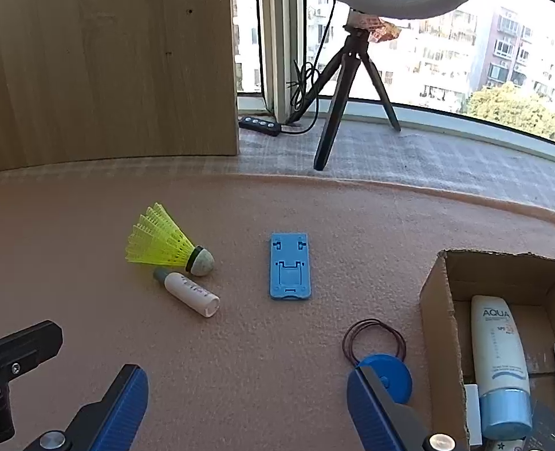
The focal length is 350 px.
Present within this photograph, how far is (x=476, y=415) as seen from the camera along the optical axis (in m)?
0.19

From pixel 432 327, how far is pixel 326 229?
15.8 centimetres

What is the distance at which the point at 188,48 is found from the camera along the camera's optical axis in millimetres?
407

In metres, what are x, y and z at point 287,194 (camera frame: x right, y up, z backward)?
(0.012, 0.037, -0.421)

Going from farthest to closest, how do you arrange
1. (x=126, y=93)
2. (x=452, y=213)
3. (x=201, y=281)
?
(x=126, y=93) > (x=452, y=213) > (x=201, y=281)

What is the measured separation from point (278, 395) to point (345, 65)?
39.1 cm

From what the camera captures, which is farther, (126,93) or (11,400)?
(126,93)

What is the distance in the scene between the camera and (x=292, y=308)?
12.06 inches

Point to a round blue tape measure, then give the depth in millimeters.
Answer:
[390, 375], 244 millimeters

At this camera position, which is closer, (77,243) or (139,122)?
(77,243)

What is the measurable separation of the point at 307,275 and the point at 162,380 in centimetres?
16.1

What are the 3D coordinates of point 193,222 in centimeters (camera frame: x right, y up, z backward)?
(-9.2, 0.4, -38.6)

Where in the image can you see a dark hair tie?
(374, 340)

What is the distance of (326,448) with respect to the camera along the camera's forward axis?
217 millimetres

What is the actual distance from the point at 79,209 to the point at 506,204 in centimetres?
57.5

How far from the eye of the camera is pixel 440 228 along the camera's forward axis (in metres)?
0.38

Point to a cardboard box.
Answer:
(436,299)

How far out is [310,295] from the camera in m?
0.32

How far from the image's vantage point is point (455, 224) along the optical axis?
1.275ft

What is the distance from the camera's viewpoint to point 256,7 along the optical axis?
1.551 feet

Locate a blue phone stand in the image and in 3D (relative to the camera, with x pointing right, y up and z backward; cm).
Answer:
(290, 265), at (1.3, -3.8, -33.4)

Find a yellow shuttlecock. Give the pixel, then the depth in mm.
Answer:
(166, 244), 313 mm

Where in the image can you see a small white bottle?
(190, 292)
